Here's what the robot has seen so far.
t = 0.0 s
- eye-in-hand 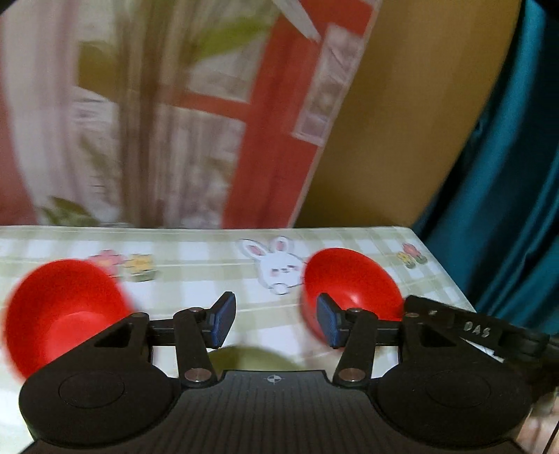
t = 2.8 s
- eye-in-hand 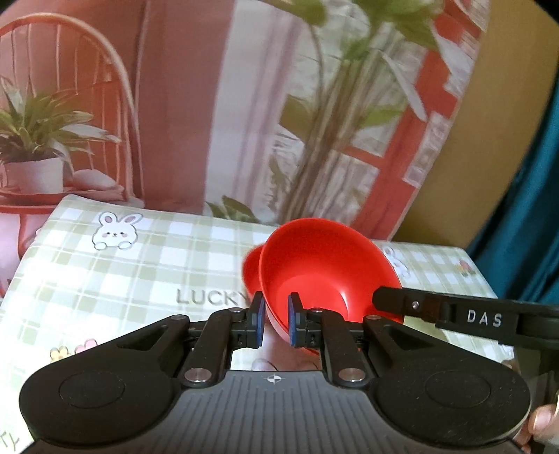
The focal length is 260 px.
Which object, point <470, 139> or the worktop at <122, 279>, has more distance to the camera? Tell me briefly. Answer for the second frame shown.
Looking at point <470, 139> and the worktop at <122, 279>, the one further back is point <470, 139>.

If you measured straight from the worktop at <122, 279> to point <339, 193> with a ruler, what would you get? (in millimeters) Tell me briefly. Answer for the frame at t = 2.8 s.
The vector from the worktop at <122, 279> to point <339, 193> has a length of 349 millimetres.

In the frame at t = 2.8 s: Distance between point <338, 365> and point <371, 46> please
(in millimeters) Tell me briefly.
The actual distance between point <338, 365> and point <371, 46> is close to 354 millimetres.

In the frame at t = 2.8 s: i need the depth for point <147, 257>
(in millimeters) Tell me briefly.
Point <147, 257> sits 301 millimetres from the camera.

